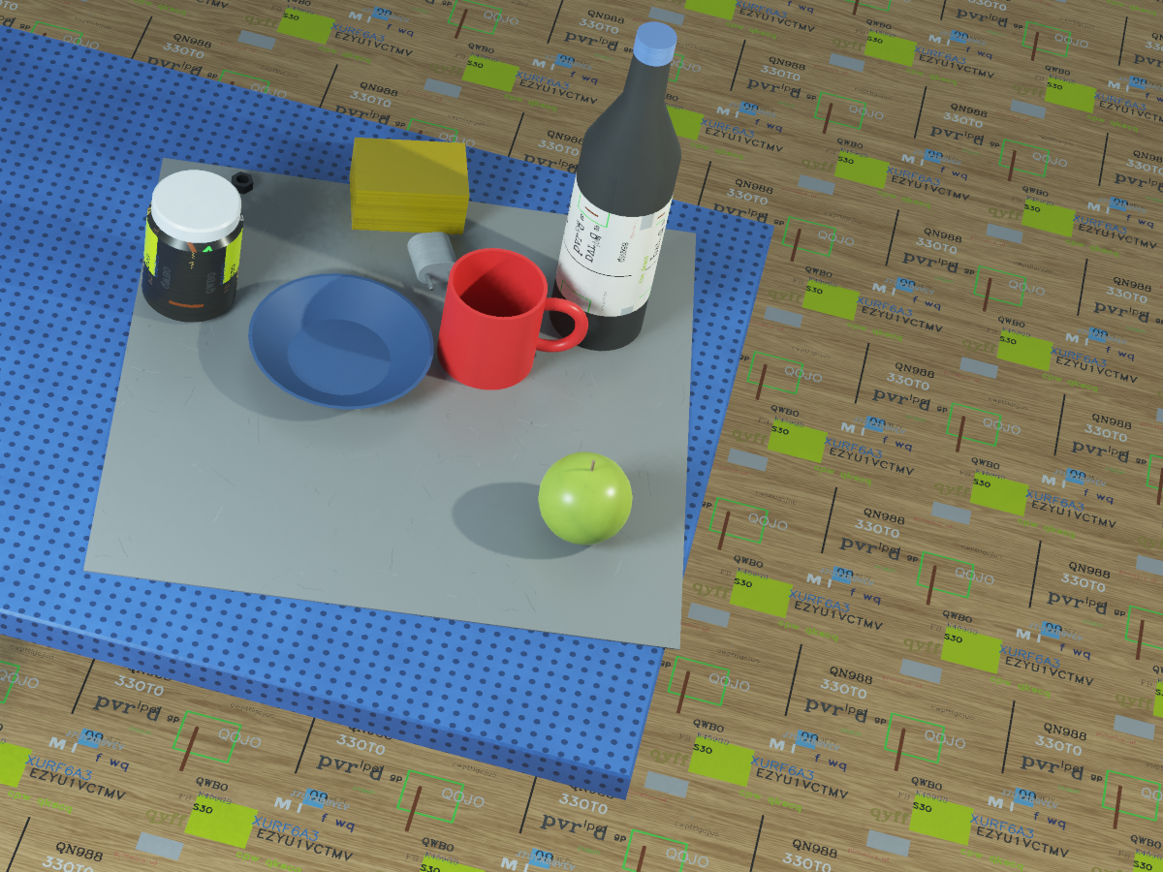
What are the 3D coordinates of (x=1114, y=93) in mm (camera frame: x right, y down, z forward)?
(647, -416, 4166)

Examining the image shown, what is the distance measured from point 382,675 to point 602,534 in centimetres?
20.4

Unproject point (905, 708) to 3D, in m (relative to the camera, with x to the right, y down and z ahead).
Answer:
(0.329, 0.277, 3.478)

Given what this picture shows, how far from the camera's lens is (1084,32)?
4235mm

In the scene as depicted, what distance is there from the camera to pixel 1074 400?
3806 mm

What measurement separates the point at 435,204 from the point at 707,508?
935mm

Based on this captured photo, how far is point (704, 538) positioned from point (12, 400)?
114.8cm

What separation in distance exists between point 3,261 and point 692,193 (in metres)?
1.382

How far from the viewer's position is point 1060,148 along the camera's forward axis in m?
4.084

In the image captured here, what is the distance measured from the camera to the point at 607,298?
2.677 m

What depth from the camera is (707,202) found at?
3932 mm

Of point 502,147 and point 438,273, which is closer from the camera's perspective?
point 438,273

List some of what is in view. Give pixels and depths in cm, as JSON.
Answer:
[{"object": "charger", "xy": [431, 257], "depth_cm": 272.9}, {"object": "nut", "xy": [244, 179], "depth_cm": 278.6}]

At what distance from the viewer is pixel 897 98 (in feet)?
13.455

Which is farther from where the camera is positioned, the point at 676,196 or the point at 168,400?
the point at 676,196

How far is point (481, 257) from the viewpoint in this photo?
8.750ft

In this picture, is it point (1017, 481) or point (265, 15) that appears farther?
point (265, 15)

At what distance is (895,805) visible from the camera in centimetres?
339.4
